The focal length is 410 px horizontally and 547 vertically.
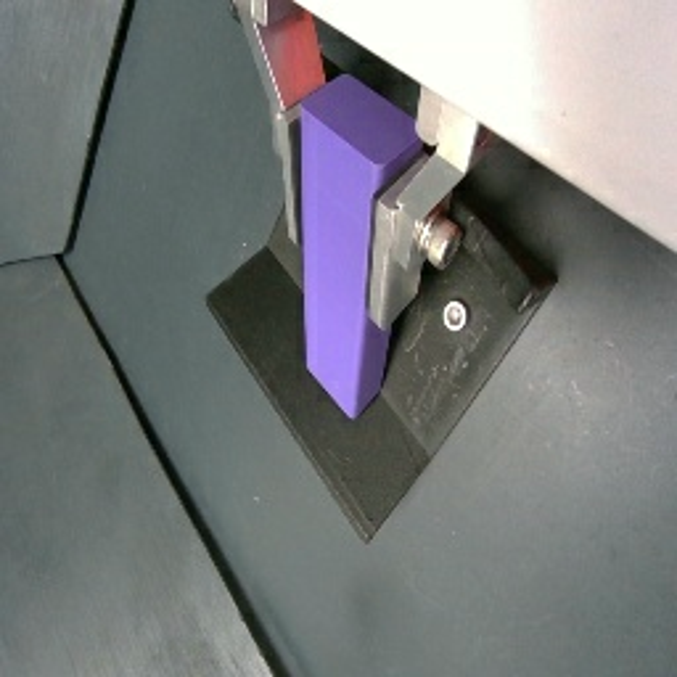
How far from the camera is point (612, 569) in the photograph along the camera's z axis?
15.7 cm

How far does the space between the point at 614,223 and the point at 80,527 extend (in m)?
0.326

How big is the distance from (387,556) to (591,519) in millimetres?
93

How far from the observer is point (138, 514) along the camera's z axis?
10.97 inches

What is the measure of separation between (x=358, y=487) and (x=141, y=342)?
8.02 inches

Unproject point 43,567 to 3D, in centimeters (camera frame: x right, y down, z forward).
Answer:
(-18.8, 11.3, 26.8)

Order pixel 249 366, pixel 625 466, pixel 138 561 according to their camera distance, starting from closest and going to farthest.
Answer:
pixel 625 466 < pixel 249 366 < pixel 138 561

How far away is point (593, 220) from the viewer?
151 millimetres

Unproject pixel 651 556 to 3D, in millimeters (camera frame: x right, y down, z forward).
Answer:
(118, 60, 150)

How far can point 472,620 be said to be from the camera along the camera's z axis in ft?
0.619

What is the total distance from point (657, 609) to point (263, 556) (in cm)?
19.6

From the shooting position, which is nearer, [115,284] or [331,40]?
[331,40]

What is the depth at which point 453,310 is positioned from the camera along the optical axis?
0.170 metres

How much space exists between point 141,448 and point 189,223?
126 mm

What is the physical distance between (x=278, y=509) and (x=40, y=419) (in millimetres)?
194

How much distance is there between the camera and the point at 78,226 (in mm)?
340

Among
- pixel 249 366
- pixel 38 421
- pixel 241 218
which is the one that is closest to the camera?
pixel 249 366

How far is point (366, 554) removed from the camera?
216 mm

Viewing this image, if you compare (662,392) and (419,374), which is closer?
(662,392)

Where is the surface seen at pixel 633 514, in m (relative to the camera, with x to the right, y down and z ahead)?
(0.113, 0.049, 0.152)

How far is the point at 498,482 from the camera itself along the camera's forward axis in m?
0.177

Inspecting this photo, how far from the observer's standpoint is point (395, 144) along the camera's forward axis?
114mm

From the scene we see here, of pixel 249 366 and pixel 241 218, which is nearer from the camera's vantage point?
pixel 249 366
